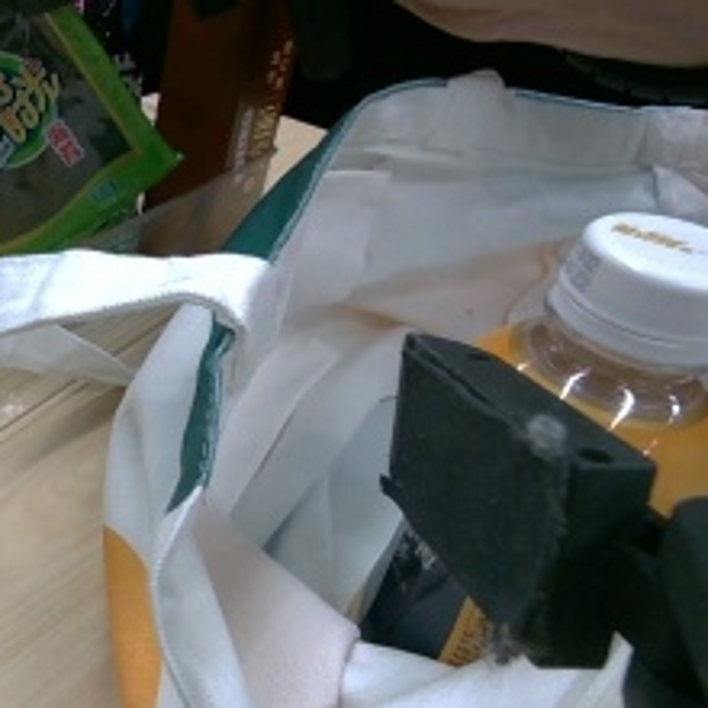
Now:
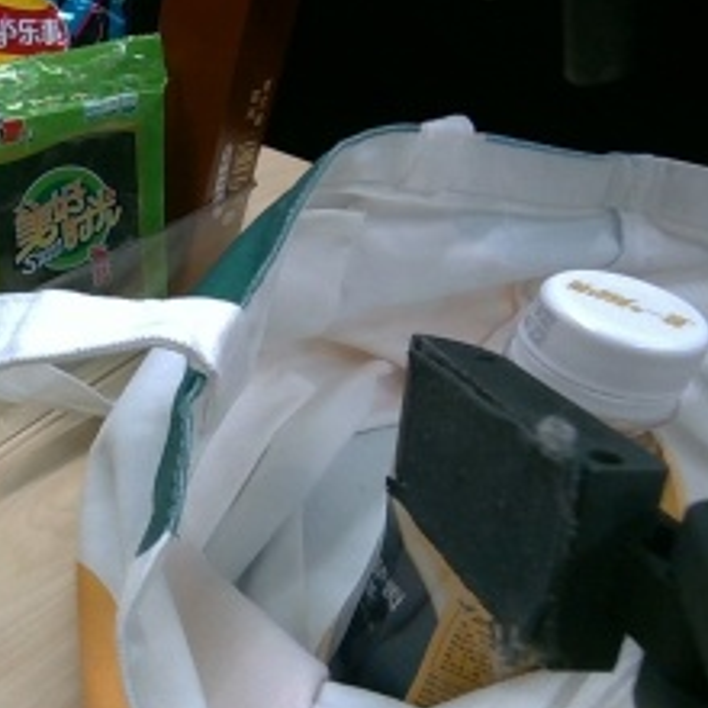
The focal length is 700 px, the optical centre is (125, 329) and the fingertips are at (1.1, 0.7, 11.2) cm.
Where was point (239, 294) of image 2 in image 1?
[266, 249]
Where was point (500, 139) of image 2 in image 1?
[530, 95]
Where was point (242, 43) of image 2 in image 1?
[261, 3]
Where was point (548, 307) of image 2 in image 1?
[592, 250]
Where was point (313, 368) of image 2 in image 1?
[338, 335]
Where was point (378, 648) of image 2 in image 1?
[410, 608]
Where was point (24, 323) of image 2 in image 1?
[47, 283]
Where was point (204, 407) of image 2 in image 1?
[232, 363]
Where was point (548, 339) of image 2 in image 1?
[592, 284]
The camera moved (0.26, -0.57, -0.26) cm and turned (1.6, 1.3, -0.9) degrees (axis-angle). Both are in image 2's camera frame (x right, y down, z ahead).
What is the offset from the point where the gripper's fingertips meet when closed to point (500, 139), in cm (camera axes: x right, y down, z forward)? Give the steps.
In image 1: (530, 95)
Lens distortion: small, but the point shifts too little to triangulate reliably
Depth ≈ 29.0 cm
Right of the camera ≈ 15.7 cm
Down from the camera ≈ -8.0 cm
From the fingertips = (right, down, depth) - fingertips = (15.7, -8.0, 29.0) - (1.1, 0.7, 11.2) = (14.6, -8.7, 17.8) cm
If I closed now, would that point be between the fingertips? no
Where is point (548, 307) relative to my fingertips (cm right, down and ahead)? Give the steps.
In image 1: (592, 250)
Lens distortion: small
Without the rotation = (592, 250) rotated by (-1.6, -1.3, 0.9) degrees = (569, 278)
Shift in y = 278 - 307 = -29 px
Pixels from centre = 278 - 329 = -51 px
Depth = (focal length * move down - pixels from centre * move ahead) / shift = (700 * (-0.57) - (-51) * (-0.26)) / (-29) = (-399 - 13.26) / (-29) = -412.26 / (-29) = 14.2 cm
Right of the camera = (x - centre x) * depth / focal length = (548 - 125) * 14.2 / 700 = 8.6 cm
Down from the camera = (y - centre y) * depth / focal length = (307 - 329) * 14.2 / 700 = -0.4 cm
From the fingertips = (right, down, depth) - fingertips = (8.6, -0.4, 14.2) - (1.1, 0.7, 11.2) = (7.5, -1.1, 3.0) cm
If I closed now, would that point be between the fingertips? no
